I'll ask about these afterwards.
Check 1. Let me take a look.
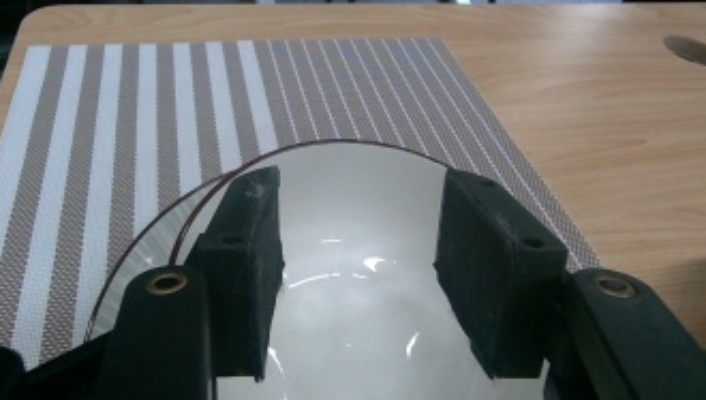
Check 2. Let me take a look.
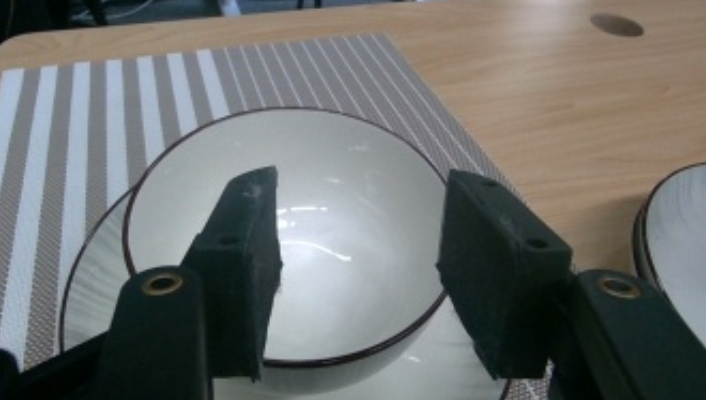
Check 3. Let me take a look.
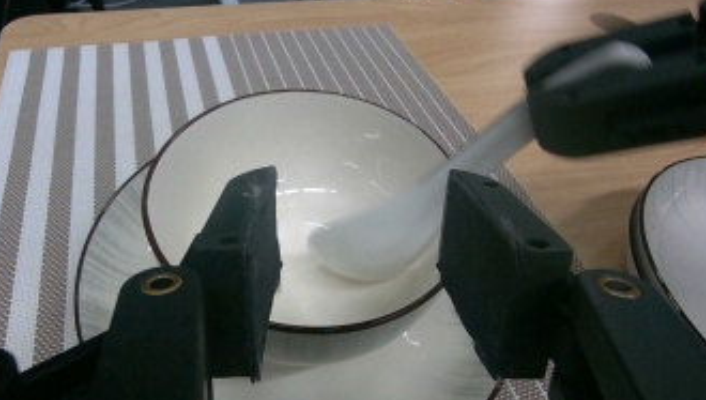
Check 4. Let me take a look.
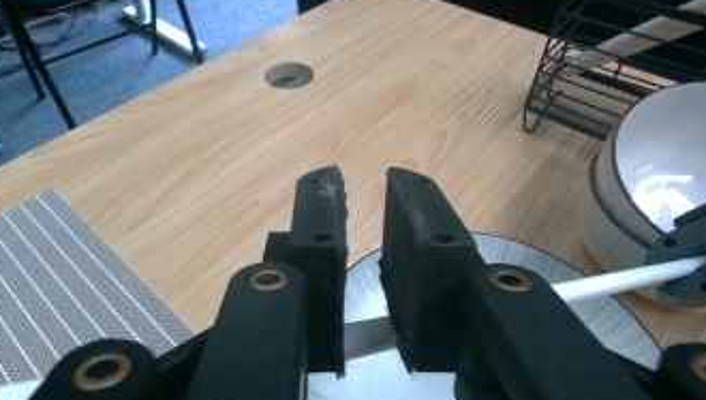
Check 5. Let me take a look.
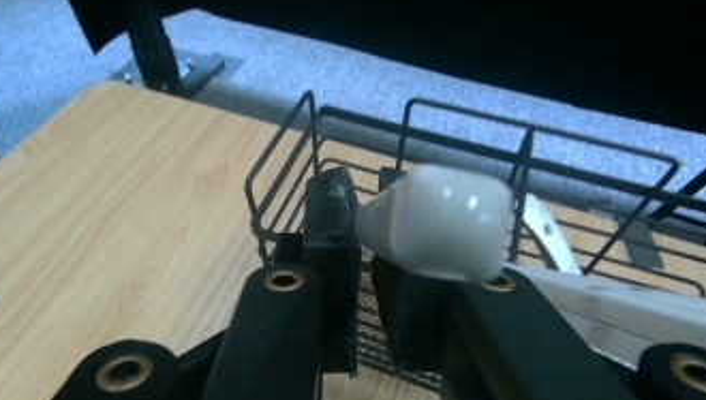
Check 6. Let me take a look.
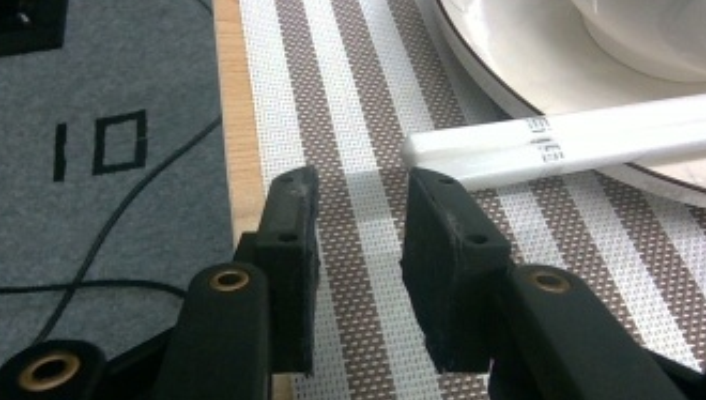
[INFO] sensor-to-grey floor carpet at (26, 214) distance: 81.3cm.
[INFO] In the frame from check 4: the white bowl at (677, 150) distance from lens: 28.5cm.
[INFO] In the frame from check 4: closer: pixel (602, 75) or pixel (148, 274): Pixel (148, 274).
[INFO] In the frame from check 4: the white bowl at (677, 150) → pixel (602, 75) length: 15.6cm.
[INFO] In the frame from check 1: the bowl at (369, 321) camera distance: 19.3cm.
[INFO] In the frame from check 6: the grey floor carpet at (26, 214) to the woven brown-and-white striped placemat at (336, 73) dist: 88.1cm.
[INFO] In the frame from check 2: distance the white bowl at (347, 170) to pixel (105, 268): 11.2cm.
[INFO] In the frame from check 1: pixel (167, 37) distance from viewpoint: 32.4cm.
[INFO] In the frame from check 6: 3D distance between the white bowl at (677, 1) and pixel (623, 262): 7.0cm.
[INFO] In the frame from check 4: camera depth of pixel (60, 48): 165.0cm.
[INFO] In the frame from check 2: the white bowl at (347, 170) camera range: 20.2cm.
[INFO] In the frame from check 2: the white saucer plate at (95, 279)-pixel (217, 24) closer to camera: The white saucer plate at (95, 279).
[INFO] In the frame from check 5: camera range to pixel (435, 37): 113.3cm.
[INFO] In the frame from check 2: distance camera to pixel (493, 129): 32.9cm.
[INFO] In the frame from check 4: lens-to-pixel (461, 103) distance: 44.1cm.
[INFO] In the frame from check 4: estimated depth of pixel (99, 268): 30.0cm.
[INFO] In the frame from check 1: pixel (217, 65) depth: 31.2cm.
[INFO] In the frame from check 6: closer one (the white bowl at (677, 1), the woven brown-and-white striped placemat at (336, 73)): The white bowl.
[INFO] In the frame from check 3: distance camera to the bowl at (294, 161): 20.9cm.
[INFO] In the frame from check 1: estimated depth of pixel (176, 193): 23.5cm.
